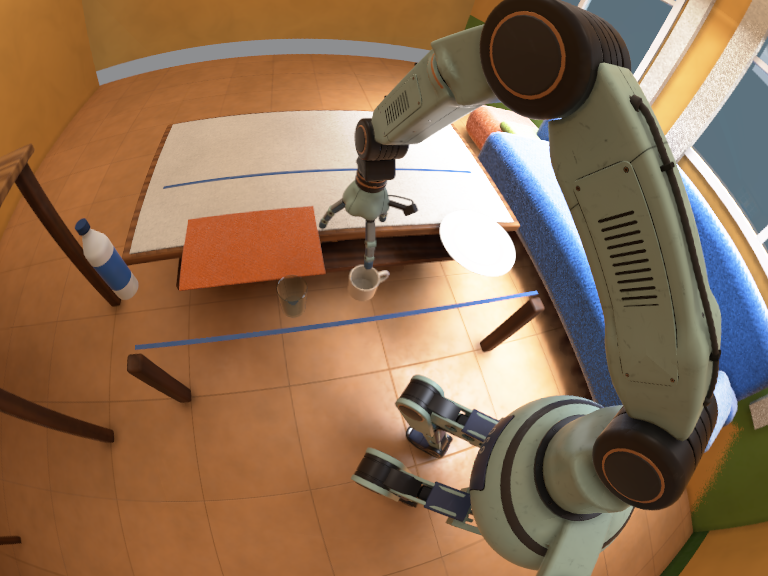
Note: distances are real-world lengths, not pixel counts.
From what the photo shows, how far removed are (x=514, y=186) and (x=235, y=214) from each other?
3.989 feet

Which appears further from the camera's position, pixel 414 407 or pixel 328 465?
pixel 328 465

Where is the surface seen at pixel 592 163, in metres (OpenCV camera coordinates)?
(0.147, -0.088, 0.180)

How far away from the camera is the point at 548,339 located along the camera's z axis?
1343 millimetres

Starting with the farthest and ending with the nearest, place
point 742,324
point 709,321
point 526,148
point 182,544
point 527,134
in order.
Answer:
point 527,134, point 526,148, point 742,324, point 182,544, point 709,321

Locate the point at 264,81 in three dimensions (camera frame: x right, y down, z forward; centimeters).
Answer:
(-96.6, -166.9, 208.6)

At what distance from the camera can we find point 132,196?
1.279m

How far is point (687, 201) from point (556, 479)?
13.65 inches

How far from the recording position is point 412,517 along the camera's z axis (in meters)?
0.867

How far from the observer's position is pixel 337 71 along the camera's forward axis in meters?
2.374

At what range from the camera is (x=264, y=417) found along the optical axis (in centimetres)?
94.9

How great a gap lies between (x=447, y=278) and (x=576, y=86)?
49.60 inches

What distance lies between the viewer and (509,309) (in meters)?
1.383

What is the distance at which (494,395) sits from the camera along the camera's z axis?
45.40 inches

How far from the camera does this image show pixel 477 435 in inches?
25.59

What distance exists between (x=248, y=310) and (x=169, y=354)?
35.4 centimetres

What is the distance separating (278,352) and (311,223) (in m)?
0.492

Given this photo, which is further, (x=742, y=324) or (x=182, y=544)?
(x=742, y=324)

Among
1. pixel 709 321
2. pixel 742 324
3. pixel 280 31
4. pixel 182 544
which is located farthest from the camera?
pixel 280 31

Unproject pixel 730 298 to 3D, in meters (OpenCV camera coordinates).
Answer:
(1.515, 0.046, 0.802)

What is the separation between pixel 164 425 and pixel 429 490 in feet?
2.895

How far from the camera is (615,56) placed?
0.144 m

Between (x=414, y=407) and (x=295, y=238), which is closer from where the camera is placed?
(x=414, y=407)
